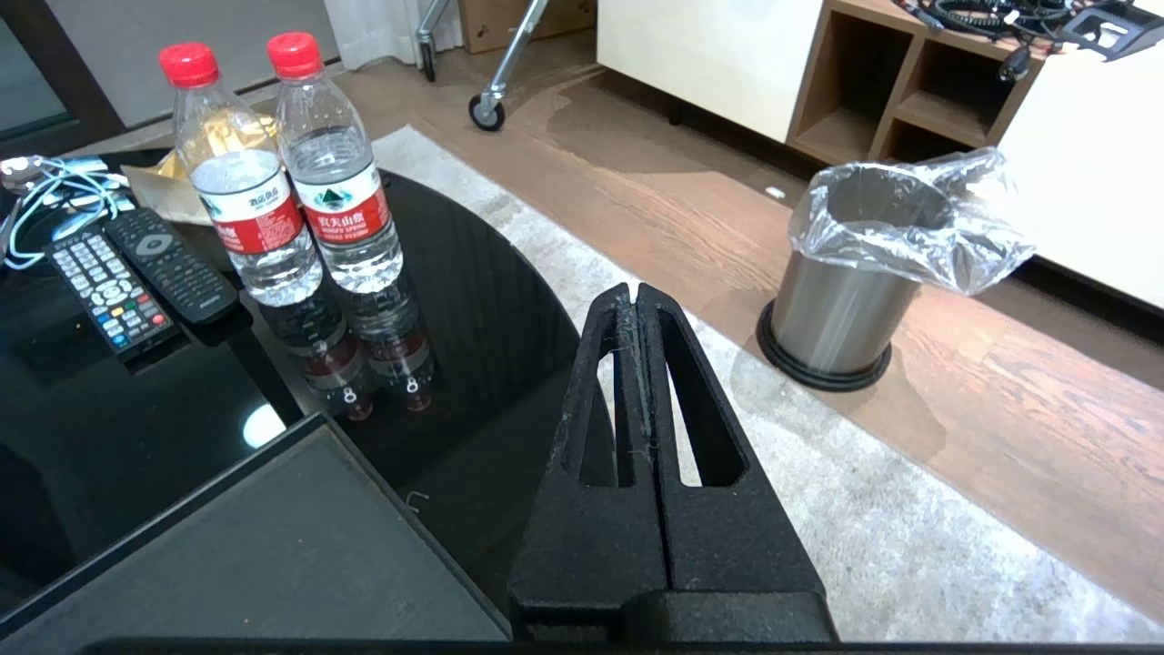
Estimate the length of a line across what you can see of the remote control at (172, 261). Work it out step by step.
Real size ≈ 4.8 cm
Edge pixels: (150, 284), (188, 246)
Size in pixels = √((188 - 150)² + (284 - 246)²) = 54 px
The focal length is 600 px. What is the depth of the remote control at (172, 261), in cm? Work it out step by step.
Distance from the camera = focal length · real size / size in pixels = 600 · 4.8 / 54 = 53.3 cm
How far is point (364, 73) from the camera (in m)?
1.848
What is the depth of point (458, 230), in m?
0.600
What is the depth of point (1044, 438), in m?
0.945
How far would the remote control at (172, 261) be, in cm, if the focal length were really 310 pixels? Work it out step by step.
Distance from the camera = focal length · real size / size in pixels = 310 · 4.8 / 54 = 27.6 cm
